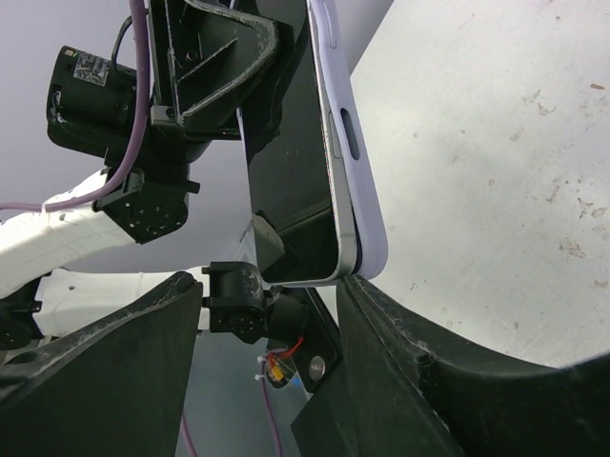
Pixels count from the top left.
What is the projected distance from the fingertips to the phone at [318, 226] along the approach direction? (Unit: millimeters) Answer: 16 mm.
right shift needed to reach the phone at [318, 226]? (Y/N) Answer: Y.
